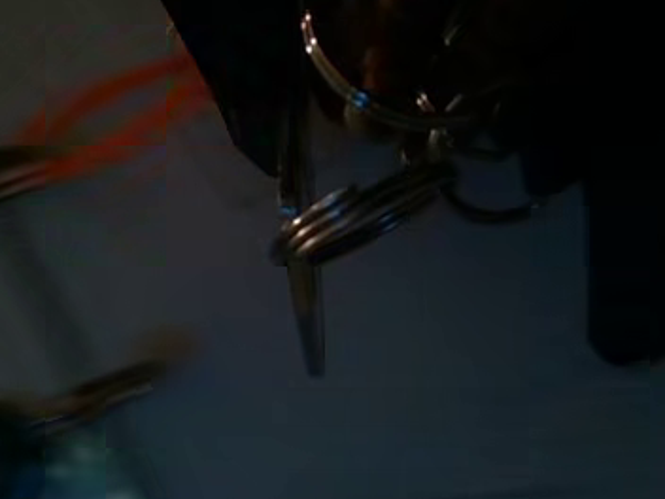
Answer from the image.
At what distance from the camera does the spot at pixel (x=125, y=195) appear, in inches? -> ~5.3 in.
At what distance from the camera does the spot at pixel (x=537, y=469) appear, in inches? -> ~5.2 in.
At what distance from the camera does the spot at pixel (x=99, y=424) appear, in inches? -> ~5.3 in.
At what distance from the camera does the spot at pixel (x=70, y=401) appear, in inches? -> ~5.3 in.
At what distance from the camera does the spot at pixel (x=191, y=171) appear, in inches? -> ~5.3 in.
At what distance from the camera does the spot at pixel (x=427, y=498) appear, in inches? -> ~5.2 in.
